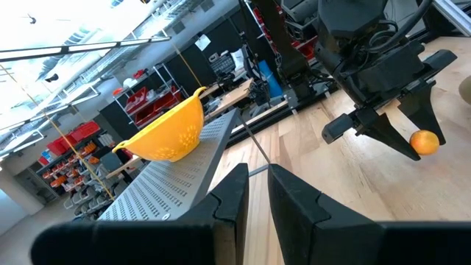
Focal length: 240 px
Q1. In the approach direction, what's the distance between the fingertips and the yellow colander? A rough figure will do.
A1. The gripper's remaining advance to be level with the yellow colander is 239 mm.

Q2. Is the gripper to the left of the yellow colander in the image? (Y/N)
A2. N

